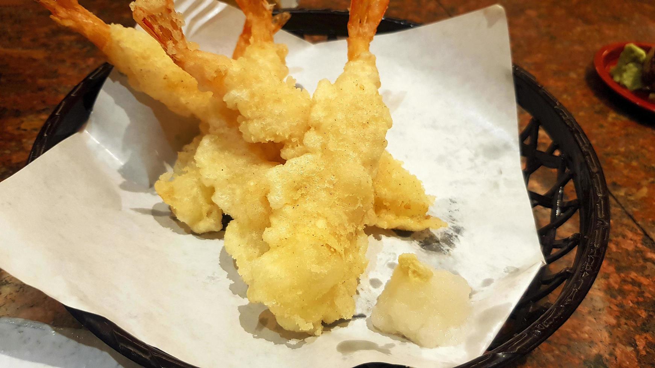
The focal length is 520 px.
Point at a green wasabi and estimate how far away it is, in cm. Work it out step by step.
Pixel: (629, 67)
Edge pixels: (626, 88), (633, 44)
Span in pixels = √((633 - 626)² + (88 - 44)²) = 45 px
Actual span ≈ 2.4 cm
Distance from the camera = focal length × actual span / span in pixels = 520 × 2.4 / 45 = 27.7 cm
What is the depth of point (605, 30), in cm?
34.8
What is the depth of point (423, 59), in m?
0.241
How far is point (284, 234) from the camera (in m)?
0.156
